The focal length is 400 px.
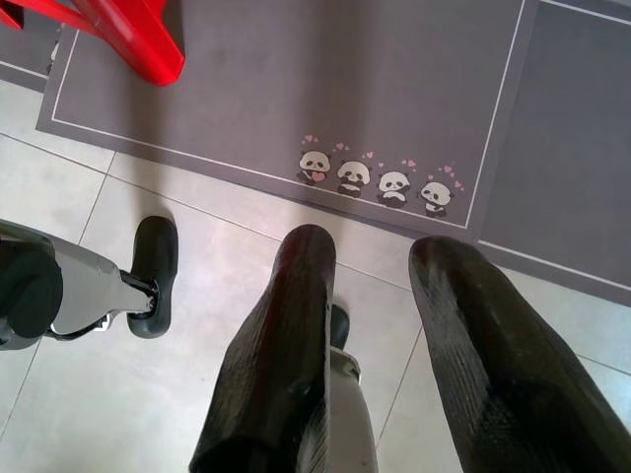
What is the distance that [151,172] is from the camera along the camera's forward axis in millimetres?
661

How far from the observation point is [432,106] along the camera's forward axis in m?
0.63

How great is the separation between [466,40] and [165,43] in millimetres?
473

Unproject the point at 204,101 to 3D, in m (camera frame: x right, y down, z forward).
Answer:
(-0.181, -0.213, 0.656)

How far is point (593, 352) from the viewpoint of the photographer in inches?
23.88

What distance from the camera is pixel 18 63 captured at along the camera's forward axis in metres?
0.68

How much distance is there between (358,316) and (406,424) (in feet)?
0.60

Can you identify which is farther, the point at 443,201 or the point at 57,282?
the point at 443,201

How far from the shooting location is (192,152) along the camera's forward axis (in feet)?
2.15

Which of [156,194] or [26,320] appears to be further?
[156,194]

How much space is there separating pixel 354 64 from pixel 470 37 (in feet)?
0.63

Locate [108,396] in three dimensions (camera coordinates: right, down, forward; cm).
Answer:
(-33.9, 27.7, 65.1)

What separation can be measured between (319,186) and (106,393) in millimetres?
490

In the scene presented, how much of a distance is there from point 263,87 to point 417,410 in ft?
1.88

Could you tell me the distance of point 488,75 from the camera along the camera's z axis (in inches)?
24.80

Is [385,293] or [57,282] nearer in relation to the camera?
[57,282]

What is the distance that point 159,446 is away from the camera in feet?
2.11

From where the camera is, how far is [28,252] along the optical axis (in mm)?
312

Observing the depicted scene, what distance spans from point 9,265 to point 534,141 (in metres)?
0.68

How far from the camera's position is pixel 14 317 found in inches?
11.91

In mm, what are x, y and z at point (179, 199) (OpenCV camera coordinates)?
(-223, -50, 657)
